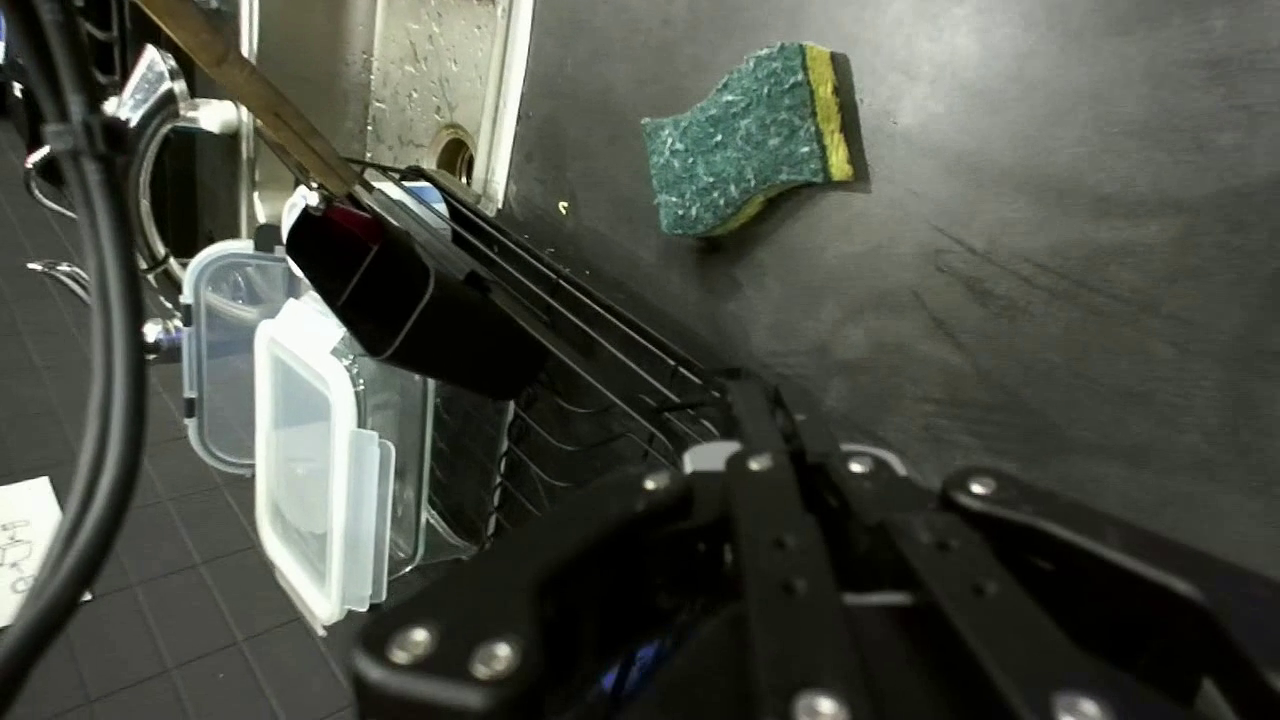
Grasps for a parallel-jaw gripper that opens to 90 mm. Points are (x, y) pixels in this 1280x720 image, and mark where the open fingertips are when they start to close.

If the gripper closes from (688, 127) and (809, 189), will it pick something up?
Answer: No

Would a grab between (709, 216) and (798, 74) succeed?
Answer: No

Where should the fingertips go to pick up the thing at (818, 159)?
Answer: [[693, 102], [735, 245]]

